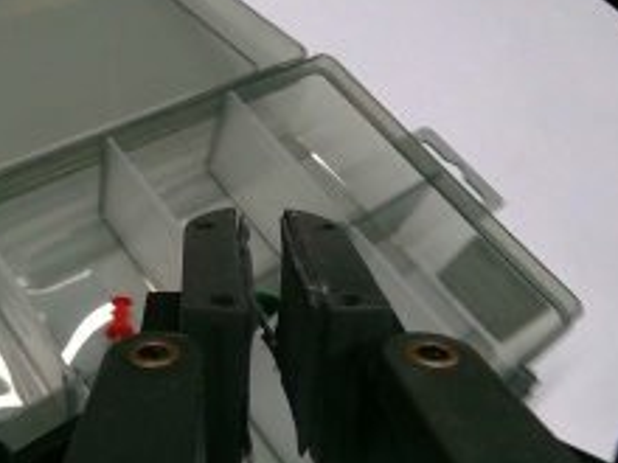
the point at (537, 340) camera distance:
8 in
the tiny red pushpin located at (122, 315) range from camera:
7 in
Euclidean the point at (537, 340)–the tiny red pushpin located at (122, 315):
5 in
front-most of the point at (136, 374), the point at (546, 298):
the point at (136, 374)
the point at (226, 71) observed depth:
10 in
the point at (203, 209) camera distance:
9 in
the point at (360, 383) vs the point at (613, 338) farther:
the point at (613, 338)
